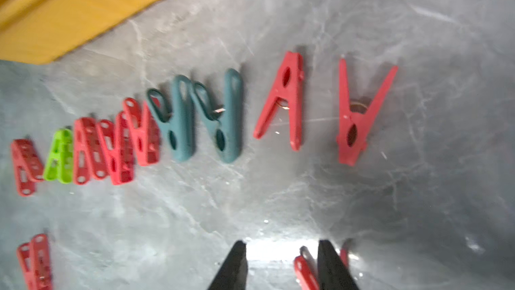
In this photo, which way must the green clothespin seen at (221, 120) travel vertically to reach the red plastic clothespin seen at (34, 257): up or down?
down
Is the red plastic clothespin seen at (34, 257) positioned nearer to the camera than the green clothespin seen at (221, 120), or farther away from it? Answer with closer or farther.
farther
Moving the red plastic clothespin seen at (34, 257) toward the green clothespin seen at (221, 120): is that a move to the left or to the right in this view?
right
